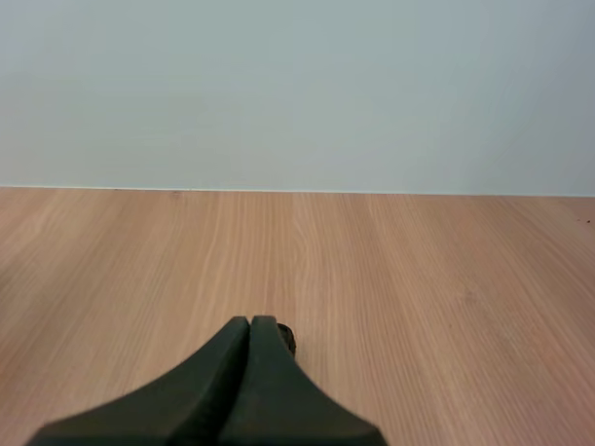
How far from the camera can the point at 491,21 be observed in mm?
343

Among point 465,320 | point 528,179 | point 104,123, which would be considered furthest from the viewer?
point 528,179

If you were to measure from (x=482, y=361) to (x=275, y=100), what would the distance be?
29.0cm

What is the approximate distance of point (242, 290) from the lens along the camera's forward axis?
30.6 centimetres

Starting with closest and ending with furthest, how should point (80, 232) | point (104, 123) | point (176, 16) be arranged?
point (176, 16)
point (80, 232)
point (104, 123)

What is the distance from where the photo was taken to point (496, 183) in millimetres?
441

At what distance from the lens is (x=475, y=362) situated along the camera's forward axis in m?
0.259

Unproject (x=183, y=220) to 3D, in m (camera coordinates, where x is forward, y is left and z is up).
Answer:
(0.384, 0.116, 0.002)

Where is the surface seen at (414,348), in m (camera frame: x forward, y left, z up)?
(0.267, -0.083, -0.089)

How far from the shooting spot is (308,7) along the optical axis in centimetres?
33.1

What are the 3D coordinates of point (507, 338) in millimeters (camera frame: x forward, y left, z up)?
(277, -156, -86)

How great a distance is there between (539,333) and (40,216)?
462 millimetres

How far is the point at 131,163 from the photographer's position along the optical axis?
0.410 meters

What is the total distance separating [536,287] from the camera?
0.323 meters

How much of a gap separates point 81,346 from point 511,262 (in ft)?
1.196

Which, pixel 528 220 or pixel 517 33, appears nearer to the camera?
pixel 517 33

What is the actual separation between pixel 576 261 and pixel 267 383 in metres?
0.388

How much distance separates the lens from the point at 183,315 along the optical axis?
0.923ft

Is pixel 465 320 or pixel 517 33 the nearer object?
pixel 465 320

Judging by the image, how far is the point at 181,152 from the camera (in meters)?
0.405

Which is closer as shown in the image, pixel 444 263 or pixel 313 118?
pixel 444 263

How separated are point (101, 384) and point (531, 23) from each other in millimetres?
455

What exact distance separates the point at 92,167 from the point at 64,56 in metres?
0.113
